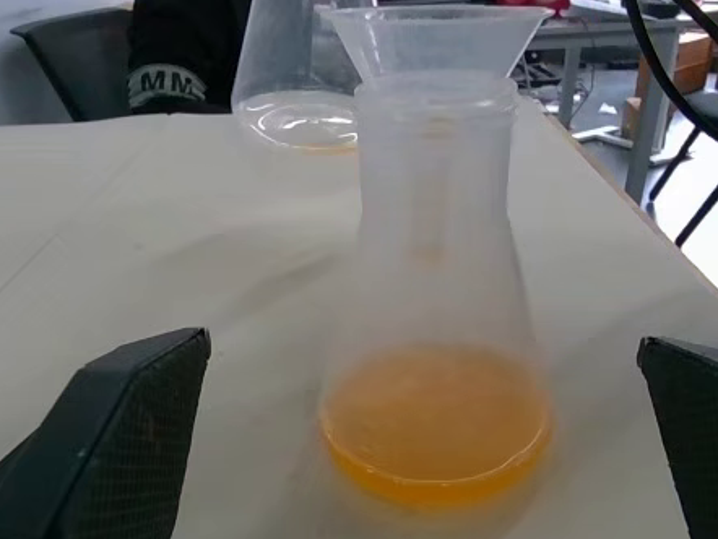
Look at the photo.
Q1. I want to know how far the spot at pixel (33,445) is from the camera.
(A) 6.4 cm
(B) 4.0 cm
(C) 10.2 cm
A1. A

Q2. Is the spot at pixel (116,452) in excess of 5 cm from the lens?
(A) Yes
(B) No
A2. A

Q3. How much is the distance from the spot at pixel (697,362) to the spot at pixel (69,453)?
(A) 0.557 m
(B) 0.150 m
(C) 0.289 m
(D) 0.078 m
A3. D

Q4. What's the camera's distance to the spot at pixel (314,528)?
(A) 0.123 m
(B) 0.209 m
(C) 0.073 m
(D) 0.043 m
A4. B

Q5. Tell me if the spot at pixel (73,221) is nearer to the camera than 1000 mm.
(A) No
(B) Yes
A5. B

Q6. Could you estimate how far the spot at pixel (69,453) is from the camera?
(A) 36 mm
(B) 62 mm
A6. B

